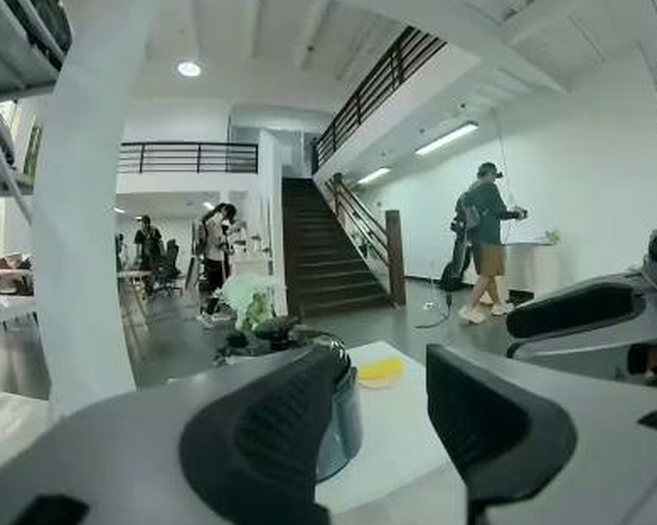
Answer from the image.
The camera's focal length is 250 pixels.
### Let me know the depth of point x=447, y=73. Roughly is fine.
around 1.86 m

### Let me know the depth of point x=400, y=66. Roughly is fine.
around 2.73 m

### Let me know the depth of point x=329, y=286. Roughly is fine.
around 3.53 m

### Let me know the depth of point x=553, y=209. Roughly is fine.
around 2.16 m

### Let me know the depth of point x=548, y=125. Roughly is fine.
around 1.98 m

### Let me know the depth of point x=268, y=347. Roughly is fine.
around 0.47 m

